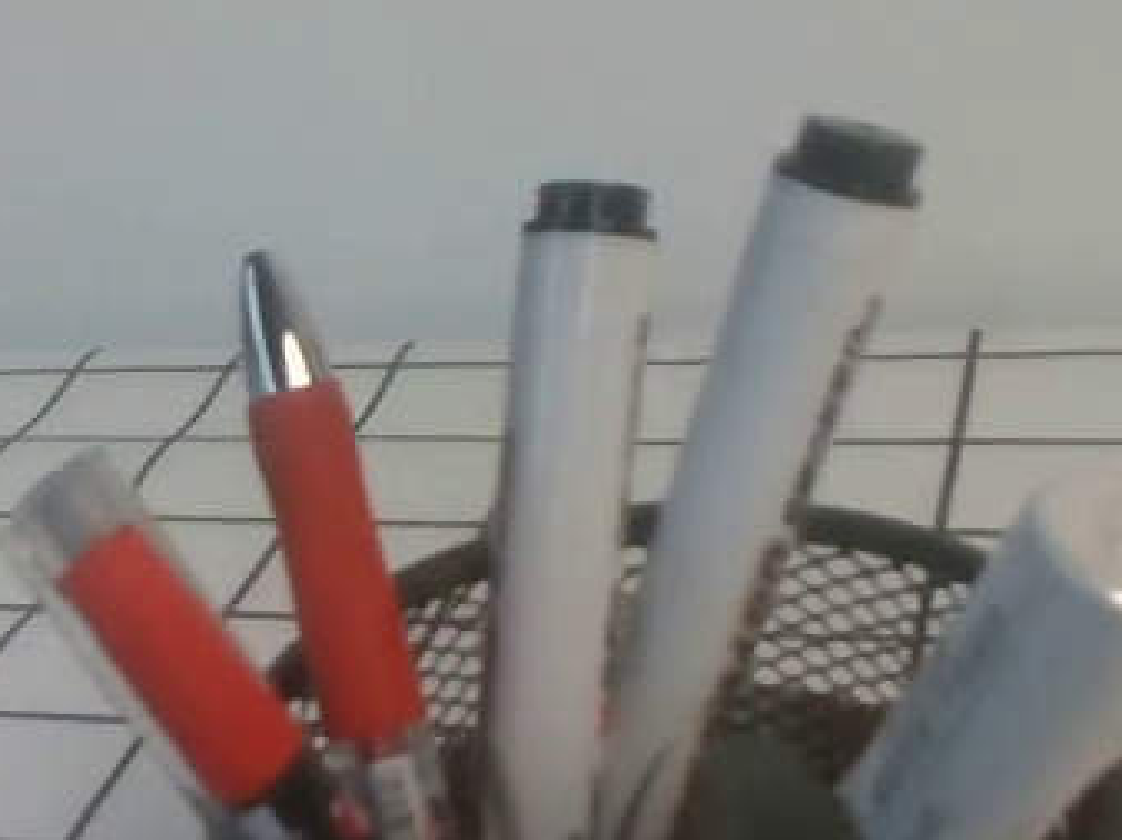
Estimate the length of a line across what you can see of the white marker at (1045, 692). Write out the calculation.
Physical span ≈ 1.6 cm
Edges: (961, 612), (1120, 763)
Apparent span = √((1120 − 961)² + (763 − 612)²) = 219 px
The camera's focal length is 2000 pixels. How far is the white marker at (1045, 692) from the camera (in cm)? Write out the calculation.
Distance from the camera = focal length × physical span ÷ apparent span = 2000 × 1.6 ÷ 219 = 14.6 cm
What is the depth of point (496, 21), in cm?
48.7
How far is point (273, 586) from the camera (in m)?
0.43
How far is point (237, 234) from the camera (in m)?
0.54
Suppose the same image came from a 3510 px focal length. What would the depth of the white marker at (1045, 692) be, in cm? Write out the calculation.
Distance from the camera = focal length × physical span ÷ apparent span = 3510 × 1.6 ÷ 219 = 25.6 cm
